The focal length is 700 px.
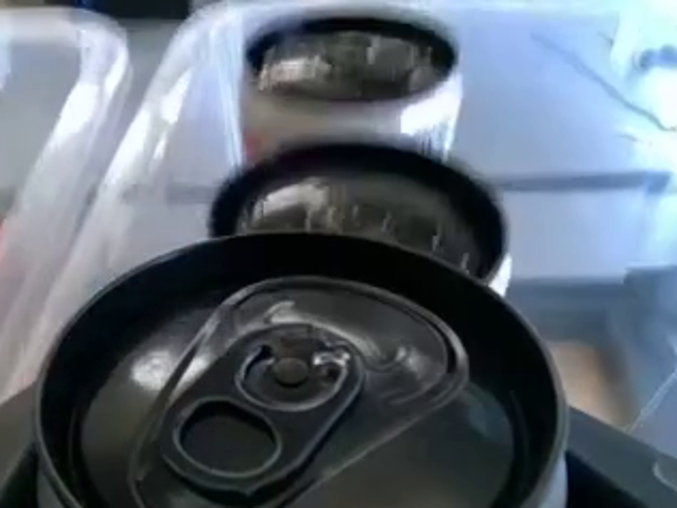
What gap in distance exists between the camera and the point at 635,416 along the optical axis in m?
0.292

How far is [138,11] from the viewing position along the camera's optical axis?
8.051 feet

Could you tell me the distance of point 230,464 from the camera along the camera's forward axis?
0.067 meters

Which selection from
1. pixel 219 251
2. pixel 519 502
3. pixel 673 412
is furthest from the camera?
pixel 673 412

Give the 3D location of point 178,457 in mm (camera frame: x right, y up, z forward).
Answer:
(-16, -20, 66)

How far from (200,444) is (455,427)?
0.026 metres

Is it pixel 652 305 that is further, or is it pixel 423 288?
pixel 652 305

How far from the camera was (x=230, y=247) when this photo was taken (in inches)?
3.59

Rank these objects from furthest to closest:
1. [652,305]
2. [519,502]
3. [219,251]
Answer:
[652,305], [219,251], [519,502]

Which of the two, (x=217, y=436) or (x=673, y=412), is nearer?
(x=217, y=436)

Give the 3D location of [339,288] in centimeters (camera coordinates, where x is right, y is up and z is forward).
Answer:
(0.0, -0.4, 8.9)

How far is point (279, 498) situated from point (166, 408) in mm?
16

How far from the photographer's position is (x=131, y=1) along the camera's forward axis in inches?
95.65

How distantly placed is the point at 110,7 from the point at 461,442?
2.656 metres

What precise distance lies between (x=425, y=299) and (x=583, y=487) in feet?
0.092

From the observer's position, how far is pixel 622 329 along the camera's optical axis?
330 mm

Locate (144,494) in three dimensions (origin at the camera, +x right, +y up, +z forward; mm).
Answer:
(-19, -23, 65)

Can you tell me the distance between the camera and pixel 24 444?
0.069 m

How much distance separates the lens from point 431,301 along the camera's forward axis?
0.090 meters

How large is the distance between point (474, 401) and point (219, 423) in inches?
1.09

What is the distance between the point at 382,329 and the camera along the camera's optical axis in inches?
3.32

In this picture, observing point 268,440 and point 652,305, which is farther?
point 652,305
